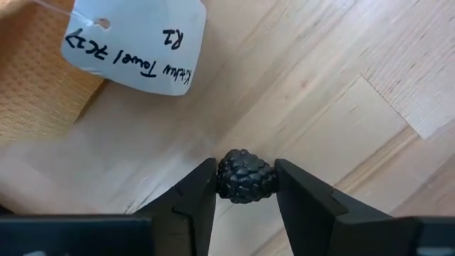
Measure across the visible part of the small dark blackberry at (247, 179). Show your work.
Physical size ≈ 2.3 cm
Opposite edges: (247, 150), (247, 203)
Size in pixels = 203 − 150 = 53 px
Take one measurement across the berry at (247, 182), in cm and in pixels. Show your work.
Physical size ≈ 2.3 cm
Opposite edges: (247, 150), (247, 203)
Size in pixels = 203 − 150 = 53 px
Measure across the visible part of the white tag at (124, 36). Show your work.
Physical size ≈ 4.5 cm
Opposite edges: (67, 26), (200, 51)
Size in pixels = √((200 − 67)² + (51 − 26)²) = 135 px
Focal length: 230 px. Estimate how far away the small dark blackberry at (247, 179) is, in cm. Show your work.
Distance from the camera = focal length × physical size ÷ size in pixels = 230 × 2.3 ÷ 53 = 10.0 cm
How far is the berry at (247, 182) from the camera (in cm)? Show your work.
Distance from the camera = focal length × physical size ÷ size in pixels = 230 × 2.3 ÷ 53 = 10.0 cm
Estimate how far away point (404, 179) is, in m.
0.109
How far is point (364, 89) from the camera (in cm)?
9.6
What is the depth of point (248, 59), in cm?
9.5
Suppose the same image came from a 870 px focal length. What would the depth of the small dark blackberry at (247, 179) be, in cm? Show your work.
Distance from the camera = focal length × physical size ÷ size in pixels = 870 × 2.3 ÷ 53 = 37.8 cm
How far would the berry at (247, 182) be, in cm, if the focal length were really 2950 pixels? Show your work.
Distance from the camera = focal length × physical size ÷ size in pixels = 2950 × 2.3 ÷ 53 = 128.0 cm
